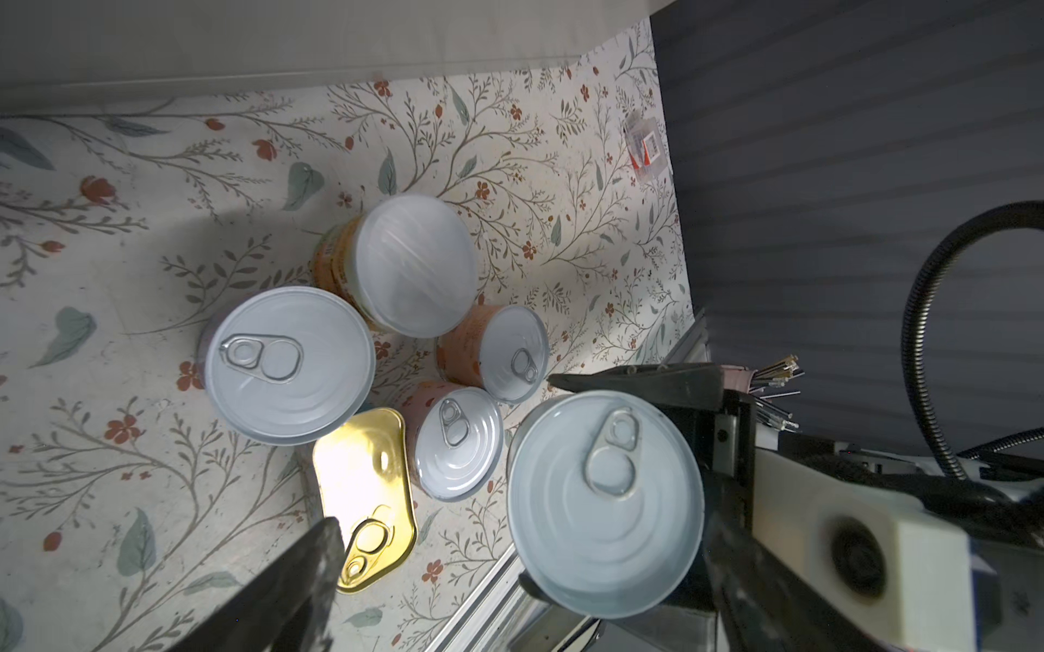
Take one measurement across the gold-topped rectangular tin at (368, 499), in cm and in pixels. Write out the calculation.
Real span ≈ 5.4 cm
Edge pixels: (321, 506), (411, 494)
Apparent span = sqrt((411 - 321)^2 + (506 - 494)^2) = 91 px
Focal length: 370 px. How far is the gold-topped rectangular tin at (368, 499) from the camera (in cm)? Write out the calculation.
Depth = focal length * real span / apparent span = 370 * 5.4 / 91 = 22.0 cm
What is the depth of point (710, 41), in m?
0.561
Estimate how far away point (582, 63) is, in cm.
43.5
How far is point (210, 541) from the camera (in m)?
0.210
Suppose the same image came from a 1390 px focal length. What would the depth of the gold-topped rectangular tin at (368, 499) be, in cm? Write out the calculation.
Depth = focal length * real span / apparent span = 1390 * 5.4 / 91 = 82.5 cm
